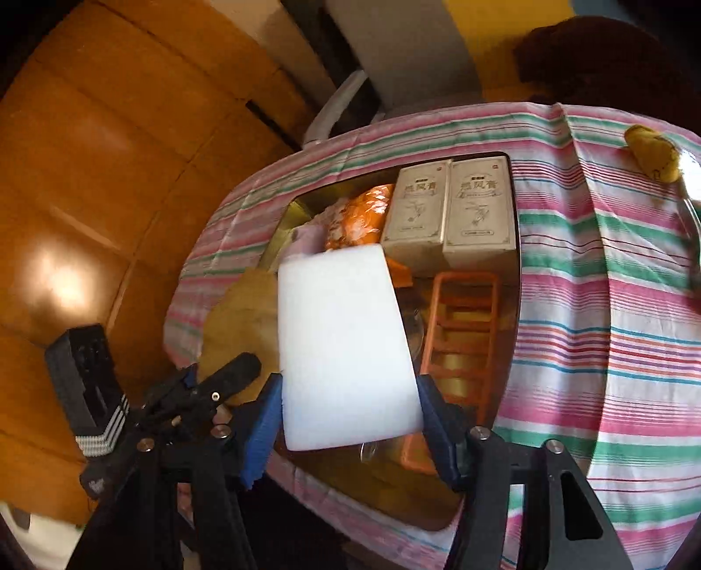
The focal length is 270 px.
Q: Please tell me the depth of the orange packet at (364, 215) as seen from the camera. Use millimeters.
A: 223 mm
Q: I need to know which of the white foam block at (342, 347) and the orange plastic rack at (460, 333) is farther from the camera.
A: the orange plastic rack
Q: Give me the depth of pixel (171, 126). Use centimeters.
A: 64.0 cm
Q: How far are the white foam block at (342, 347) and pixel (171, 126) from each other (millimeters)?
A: 1056 mm
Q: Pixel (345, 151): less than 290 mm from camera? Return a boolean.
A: false
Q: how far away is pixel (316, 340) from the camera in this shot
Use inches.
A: 4.6 in
